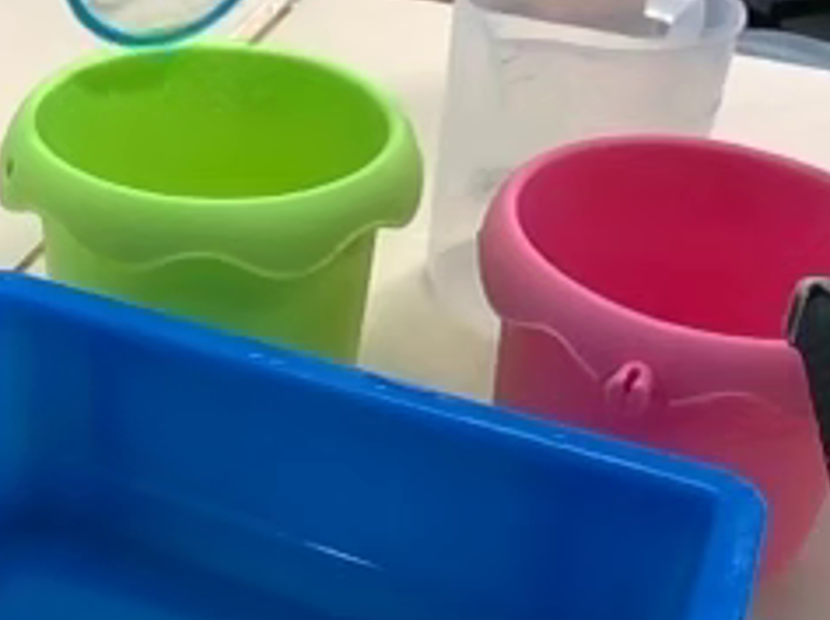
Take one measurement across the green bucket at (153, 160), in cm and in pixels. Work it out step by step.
Actual size ≈ 10.5 cm
Edges: (15, 120), (381, 227)
Apparent size = √((381 - 15)² + (227 - 120)²) = 381 px
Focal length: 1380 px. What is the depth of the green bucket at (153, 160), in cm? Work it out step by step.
Depth = focal length · actual size / apparent size = 1380 · 10.5 / 381 = 38.0 cm
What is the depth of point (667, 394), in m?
0.321
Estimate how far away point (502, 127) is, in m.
0.438
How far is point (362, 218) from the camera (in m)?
0.368
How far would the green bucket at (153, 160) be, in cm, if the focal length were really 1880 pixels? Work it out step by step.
Depth = focal length · actual size / apparent size = 1880 · 10.5 / 381 = 51.8 cm
